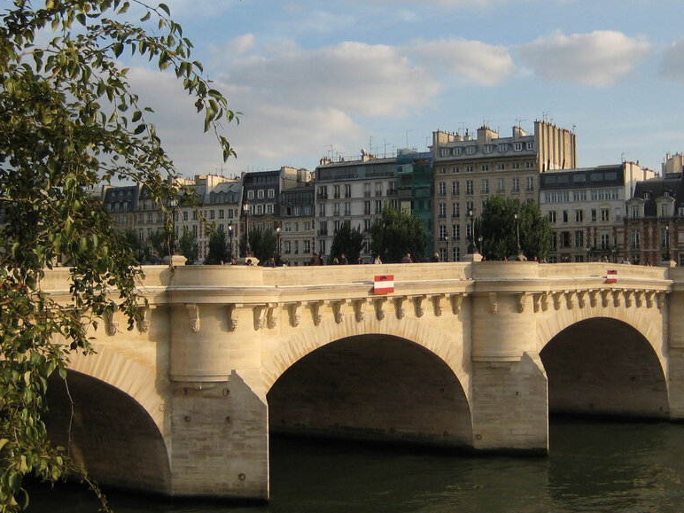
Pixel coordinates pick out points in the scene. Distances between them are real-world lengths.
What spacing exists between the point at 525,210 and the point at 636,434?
133 ft

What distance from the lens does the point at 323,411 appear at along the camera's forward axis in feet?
124

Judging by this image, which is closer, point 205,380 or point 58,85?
point 58,85

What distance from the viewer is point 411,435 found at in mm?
34995

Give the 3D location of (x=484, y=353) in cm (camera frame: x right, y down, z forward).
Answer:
(493, 335, 3387)

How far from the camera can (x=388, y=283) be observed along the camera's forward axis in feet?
98.3

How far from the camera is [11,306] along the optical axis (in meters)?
7.72

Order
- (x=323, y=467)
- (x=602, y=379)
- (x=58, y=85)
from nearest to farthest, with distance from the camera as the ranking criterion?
(x=58, y=85), (x=323, y=467), (x=602, y=379)

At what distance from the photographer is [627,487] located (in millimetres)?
29848

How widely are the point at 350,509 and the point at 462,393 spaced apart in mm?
8214

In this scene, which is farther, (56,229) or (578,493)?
(578,493)

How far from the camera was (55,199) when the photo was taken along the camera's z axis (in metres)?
8.44

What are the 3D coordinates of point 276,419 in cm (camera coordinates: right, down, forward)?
(-258, 647, 3907)

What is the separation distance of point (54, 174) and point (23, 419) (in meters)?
1.98

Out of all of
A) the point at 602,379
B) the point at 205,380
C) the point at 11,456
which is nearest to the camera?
the point at 11,456

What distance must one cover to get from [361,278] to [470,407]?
7327 mm

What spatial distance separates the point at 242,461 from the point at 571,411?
79.4 feet

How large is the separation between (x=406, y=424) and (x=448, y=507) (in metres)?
8.36

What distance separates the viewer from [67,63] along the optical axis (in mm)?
8124

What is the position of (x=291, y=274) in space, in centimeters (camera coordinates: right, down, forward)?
(-140, 49, 2727)

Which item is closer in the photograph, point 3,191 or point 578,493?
point 3,191

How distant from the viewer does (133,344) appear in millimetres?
24323

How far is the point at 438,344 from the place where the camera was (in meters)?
32.6
